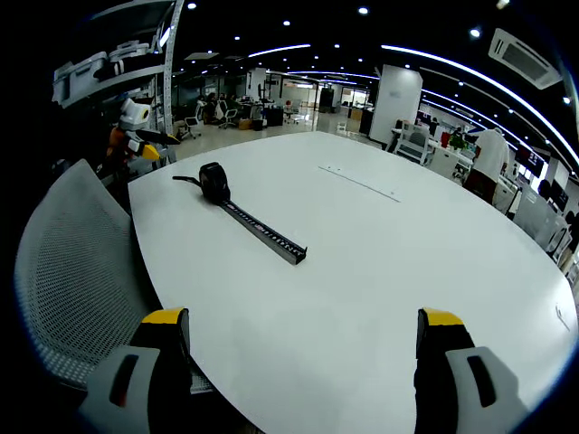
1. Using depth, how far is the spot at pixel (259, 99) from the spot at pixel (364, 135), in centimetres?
~328.7 cm
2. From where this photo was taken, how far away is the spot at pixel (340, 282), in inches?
~11.2 in
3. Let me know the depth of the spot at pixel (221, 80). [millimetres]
~4840 mm
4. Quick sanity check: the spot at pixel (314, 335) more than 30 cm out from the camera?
no
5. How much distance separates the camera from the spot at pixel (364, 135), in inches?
~199.3 in
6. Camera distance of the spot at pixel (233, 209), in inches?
~15.6 in
